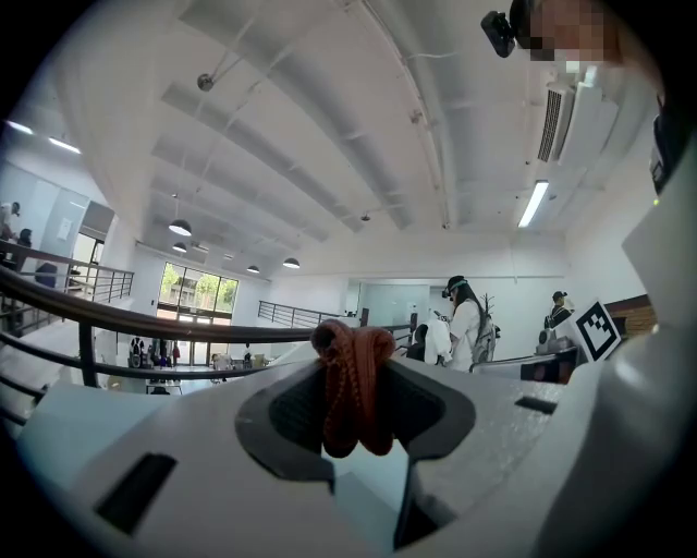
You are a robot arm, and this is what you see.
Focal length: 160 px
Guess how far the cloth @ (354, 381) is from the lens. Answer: 0.3 ft.
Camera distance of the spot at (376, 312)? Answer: 18.1 ft.
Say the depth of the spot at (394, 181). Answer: 9.5 ft.
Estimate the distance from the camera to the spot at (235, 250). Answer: 17.1 ft.
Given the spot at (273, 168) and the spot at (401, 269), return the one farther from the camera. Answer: The spot at (401, 269).
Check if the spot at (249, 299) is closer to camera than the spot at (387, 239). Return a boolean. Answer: False
